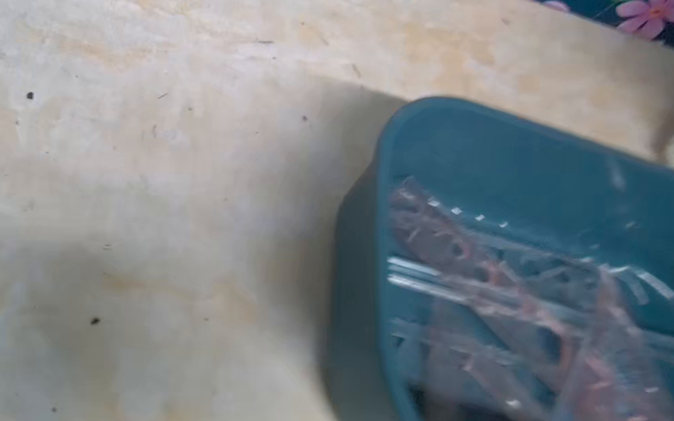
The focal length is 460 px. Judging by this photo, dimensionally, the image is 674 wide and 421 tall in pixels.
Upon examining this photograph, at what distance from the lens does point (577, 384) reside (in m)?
0.297

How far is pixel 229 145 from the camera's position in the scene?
25.9cm

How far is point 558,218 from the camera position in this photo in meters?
0.314

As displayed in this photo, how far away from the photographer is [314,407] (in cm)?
22.4

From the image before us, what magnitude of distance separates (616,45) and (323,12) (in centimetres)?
30.0

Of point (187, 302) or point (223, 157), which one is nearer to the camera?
point (187, 302)

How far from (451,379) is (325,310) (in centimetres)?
7.0

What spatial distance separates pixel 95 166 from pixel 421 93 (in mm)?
237

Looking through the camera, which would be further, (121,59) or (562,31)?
(562,31)

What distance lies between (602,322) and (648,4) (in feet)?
1.052

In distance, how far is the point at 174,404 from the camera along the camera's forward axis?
19.1 cm

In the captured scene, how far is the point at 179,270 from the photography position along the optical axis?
215mm

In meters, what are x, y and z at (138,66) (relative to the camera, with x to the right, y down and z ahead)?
(-0.117, -0.081, 0.251)

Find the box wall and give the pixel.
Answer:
(357, 334)

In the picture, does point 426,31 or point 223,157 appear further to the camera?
point 426,31

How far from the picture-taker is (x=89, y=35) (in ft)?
0.800

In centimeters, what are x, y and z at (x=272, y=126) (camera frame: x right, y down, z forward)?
(-4.0, -4.8, 28.0)

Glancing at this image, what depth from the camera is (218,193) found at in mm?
243
